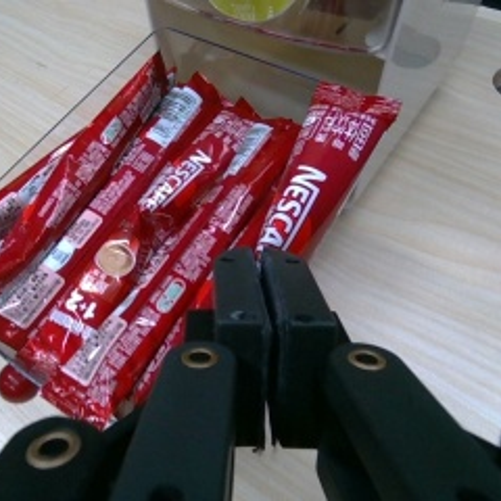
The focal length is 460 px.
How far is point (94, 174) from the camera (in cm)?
19.9
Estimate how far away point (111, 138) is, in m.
0.21
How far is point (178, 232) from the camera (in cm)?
18.0
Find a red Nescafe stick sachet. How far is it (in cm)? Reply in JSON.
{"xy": [82, 172], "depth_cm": 19.8}
